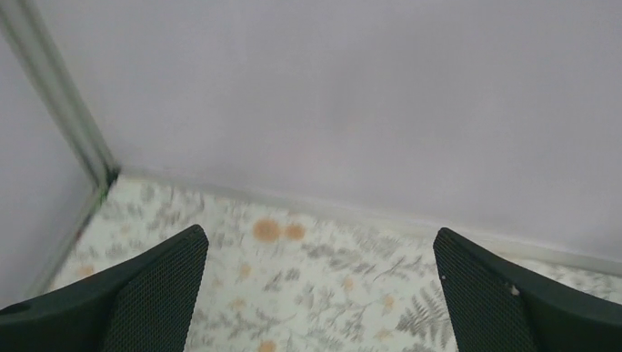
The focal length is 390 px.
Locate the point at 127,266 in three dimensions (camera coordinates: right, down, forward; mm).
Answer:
(-47, 24, 102)

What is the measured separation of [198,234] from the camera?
0.140 meters

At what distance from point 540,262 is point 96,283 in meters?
0.629

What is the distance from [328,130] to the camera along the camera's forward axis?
47.7 cm

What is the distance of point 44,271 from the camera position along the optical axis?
1.653ft

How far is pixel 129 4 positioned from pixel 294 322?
39.7 centimetres

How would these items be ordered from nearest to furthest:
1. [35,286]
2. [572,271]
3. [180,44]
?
[180,44]
[35,286]
[572,271]

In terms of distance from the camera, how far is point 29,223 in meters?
0.488

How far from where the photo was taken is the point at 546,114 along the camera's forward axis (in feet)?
1.317

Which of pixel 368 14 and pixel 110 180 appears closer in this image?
pixel 368 14

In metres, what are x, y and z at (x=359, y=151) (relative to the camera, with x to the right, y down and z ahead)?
(0.062, -0.031, 0.495)

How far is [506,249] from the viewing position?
0.578 metres

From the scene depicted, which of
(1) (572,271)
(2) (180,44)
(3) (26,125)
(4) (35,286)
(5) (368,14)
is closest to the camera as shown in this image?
(5) (368,14)

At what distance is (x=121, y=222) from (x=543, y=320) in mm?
570

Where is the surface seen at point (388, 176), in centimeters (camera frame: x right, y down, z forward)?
(10.5, 0.0, 52.3)

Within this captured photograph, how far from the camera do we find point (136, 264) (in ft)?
0.340

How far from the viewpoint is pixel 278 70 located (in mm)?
422

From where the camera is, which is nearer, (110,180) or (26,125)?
(26,125)

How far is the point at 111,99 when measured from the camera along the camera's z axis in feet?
1.658

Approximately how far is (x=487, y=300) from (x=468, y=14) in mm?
310

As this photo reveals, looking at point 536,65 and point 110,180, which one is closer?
point 536,65

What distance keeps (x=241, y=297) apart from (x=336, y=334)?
12.8 centimetres

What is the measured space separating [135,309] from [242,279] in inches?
17.23
